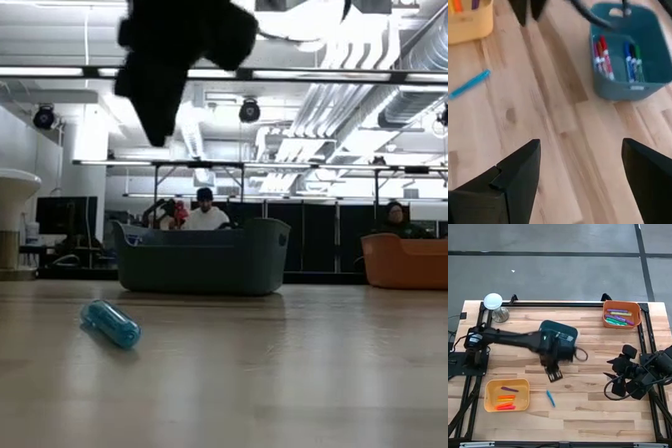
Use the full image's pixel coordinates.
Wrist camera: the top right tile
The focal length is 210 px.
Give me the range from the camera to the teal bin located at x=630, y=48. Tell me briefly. Around 47.2 cm.
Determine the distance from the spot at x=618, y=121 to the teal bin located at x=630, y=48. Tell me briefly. About 19.1 cm.
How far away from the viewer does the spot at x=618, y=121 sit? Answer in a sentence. The depth is 39.5 cm.
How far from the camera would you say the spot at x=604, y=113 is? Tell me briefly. Roughly 39.9 cm from the viewpoint.
